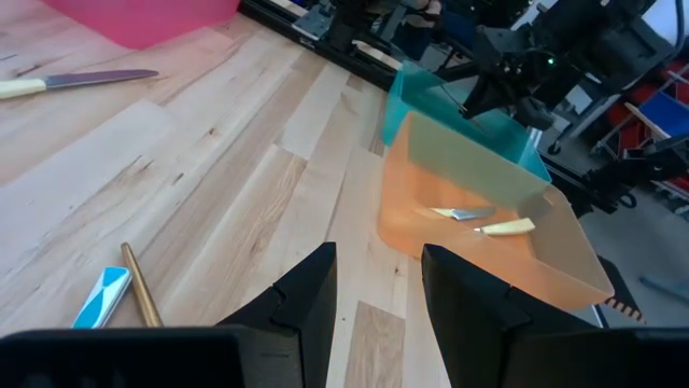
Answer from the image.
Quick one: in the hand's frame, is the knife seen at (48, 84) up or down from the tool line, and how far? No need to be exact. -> Up 2in.
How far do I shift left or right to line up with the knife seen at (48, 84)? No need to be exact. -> Left 11in.
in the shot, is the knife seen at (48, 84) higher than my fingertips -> Yes.
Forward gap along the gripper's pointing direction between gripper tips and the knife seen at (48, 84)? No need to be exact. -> 8in.
